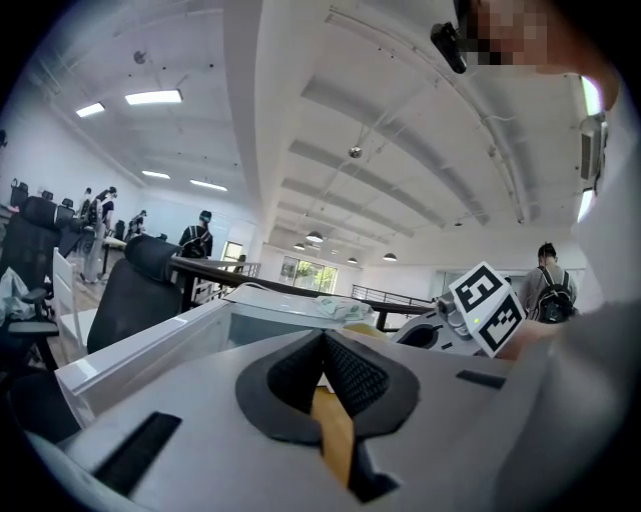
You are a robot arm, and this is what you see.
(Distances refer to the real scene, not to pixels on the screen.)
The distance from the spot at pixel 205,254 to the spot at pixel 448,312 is 2.26 m.
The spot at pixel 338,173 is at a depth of 3.63 m.
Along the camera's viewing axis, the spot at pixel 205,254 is 1.68 m out.
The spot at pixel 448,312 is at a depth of 0.16 m.
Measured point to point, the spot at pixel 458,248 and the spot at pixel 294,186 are 6.10 m apart.
